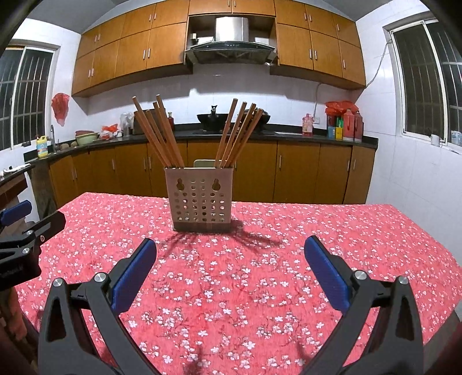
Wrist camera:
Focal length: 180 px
Operator: What would you say the width of the perforated utensil holder at pixel (199,193) is? (Unit: millimeters) No need to be exact. Say it as you would aloud.
Robot: one hundred twenty-eight millimetres
Operator: Which is nearer to us in this shot, the red flowered cloth at pixel (238,302) or the chopstick at pixel (228,146)?
Robot: the red flowered cloth
Operator: Can you measure the chopstick at pixel (228,146) to the red flowered cloth at pixel (238,302)? (Unit: millimeters) No need to be exact. Say it as you would aloud.
Robot: two hundred forty-seven millimetres
